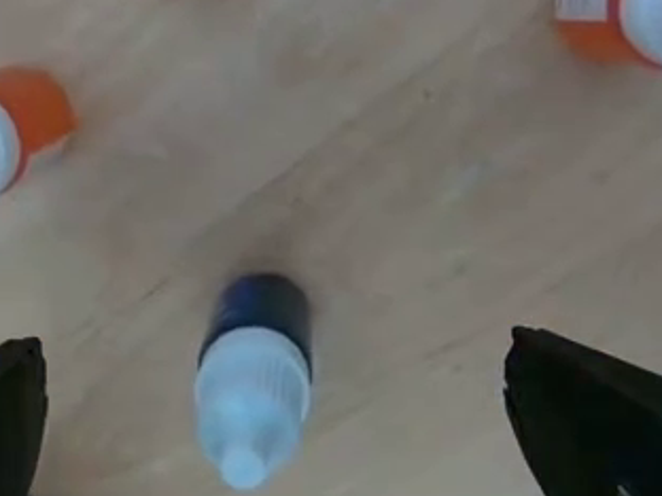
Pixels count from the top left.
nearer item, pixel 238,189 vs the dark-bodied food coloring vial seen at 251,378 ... dark-bodied food coloring vial seen at 251,378
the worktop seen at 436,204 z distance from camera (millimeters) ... 130
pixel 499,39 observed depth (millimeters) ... 120
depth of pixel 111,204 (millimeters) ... 128
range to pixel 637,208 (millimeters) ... 131
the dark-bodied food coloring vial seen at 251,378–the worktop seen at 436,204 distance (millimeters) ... 50
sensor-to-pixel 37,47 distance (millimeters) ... 117
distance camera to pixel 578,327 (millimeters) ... 139
